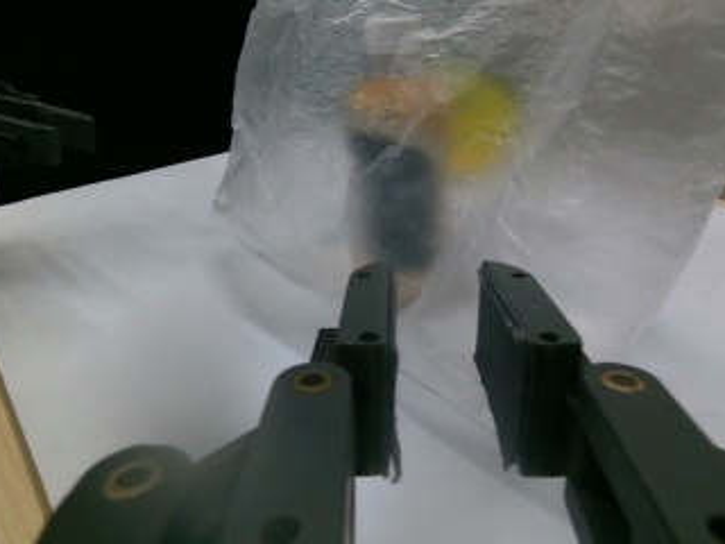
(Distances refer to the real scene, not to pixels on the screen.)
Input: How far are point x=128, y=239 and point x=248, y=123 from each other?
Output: approx 18.4 centimetres
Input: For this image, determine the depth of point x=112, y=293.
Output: 35.9 centimetres.
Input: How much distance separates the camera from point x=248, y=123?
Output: It's 32.3 centimetres away.
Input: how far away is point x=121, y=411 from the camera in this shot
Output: Roughly 25.3 centimetres.
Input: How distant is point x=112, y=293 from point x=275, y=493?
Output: 35.2 centimetres or so.
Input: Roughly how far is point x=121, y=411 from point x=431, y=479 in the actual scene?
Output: 15.8 centimetres
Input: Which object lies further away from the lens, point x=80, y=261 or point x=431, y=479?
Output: Point x=80, y=261 lies farther out.
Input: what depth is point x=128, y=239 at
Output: Estimated at 43.7 centimetres.
